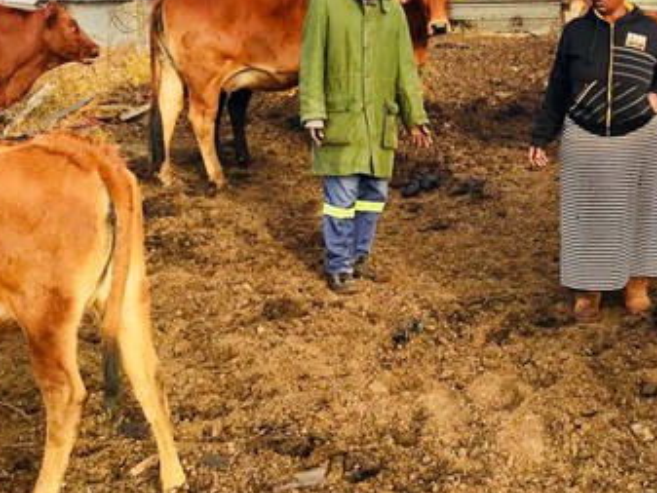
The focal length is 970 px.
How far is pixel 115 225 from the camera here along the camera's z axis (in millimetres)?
4125

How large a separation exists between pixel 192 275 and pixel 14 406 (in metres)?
2.11

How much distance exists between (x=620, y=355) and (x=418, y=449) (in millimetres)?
1366

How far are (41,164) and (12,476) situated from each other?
4.68 feet

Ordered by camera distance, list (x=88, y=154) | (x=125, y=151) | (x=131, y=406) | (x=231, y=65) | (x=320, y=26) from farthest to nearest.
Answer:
(x=125, y=151) → (x=231, y=65) → (x=320, y=26) → (x=131, y=406) → (x=88, y=154)

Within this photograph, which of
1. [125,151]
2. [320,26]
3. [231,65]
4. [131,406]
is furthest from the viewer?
[125,151]

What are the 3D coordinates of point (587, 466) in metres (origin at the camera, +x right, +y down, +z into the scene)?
(1.13, 0.96, 4.21)

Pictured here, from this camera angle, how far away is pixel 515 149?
9.77 meters

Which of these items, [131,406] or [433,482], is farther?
[131,406]

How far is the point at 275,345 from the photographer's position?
5834 mm

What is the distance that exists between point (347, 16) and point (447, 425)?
3006mm

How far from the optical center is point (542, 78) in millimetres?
12324

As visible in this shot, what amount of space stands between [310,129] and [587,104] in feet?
6.27

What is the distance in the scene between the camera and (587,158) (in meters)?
5.52

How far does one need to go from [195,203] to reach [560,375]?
449 centimetres

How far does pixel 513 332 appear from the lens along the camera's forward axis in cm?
571

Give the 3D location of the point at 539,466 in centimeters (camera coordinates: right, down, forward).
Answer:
(93, 96, 428)

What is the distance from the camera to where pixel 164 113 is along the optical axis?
9349 mm

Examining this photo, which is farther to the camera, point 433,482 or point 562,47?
point 562,47

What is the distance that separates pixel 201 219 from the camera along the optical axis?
8346 mm

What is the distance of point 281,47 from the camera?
8.95 metres

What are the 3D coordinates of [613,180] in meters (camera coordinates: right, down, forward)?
(1.66, -0.38, 5.48)

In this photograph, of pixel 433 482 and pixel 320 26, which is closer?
pixel 433 482
